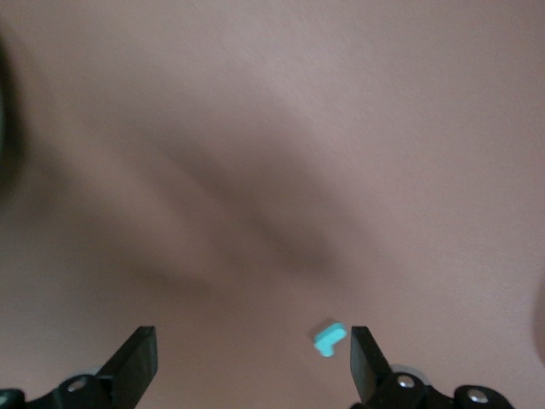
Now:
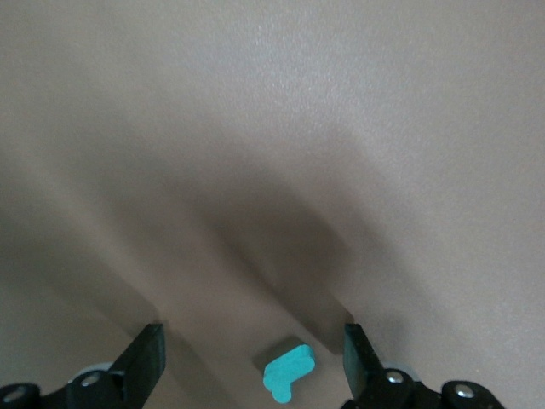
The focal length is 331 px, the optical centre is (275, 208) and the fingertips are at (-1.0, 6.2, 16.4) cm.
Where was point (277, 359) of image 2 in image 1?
[321, 331]
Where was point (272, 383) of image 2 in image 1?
[319, 345]
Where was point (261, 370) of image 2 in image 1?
[312, 338]
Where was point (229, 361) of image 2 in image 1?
[292, 335]
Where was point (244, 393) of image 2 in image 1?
[302, 352]
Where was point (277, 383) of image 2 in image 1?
[322, 345]
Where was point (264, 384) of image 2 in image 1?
[314, 346]
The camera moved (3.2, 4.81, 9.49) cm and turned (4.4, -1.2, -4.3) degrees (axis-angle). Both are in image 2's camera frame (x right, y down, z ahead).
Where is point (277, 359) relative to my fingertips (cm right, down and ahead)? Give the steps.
Same point in image 1: (321, 331)
Lens distortion: small
Without the rotation = (321, 331) rotated by (-4.4, 1.2, 4.3) degrees = (319, 365)
Disparity in x = 319 - 277 = 42 px
Pixels from centre = 319 - 275 = 44 px
Depth = (focal length * move right - pixels from centre * move ahead) / disparity = (331 * 3.2 - 44 * 9.49) / 42 = (1059.2 - 417.56) / 42 = 641.64 / 42 = 15.3 cm
Right of the camera = (x - centre x) * depth / focal length = (277 - 275) * 15.3 / 331 = 0.1 cm
Down from the camera = (y - centre y) * depth / focal length = (359 - 208) * 15.3 / 331 = 7.0 cm
Offset = (right, down, depth) - fingertips = (0.1, 7.0, 15.3) - (-1.0, 6.2, 16.4) = (1.1, 0.8, -1.1) cm
If I closed now, would that point be between the fingertips? yes
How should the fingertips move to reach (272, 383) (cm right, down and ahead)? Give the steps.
Same point in image 1: (319, 345)
Lens distortion: small
Without the rotation = (319, 345) rotated by (-4.4, 1.2, 4.3) degrees = (316, 380)
Disparity in x = 316 - 272 = 44 px
Pixels from centre = 316 - 275 = 41 px
Depth = (focal length * move right - pixels from centre * move ahead) / disparity = (331 * 3.2 - 41 * 9.49) / 44 = (1059.2 - 389.09) / 44 = 670.11 / 44 = 15.2 cm
Right of the camera = (x - centre x) * depth / focal length = (272 - 275) * 15.2 / 331 = -0.1 cm
Down from the camera = (y - centre y) * depth / focal length = (383 - 208) * 15.2 / 331 = 8.0 cm
Offset = (right, down, depth) - fingertips = (-0.1, 8.0, 15.2) - (-1.0, 6.2, 16.4) = (0.9, 1.8, -1.2) cm
If I closed now, would that point be between the fingertips? no
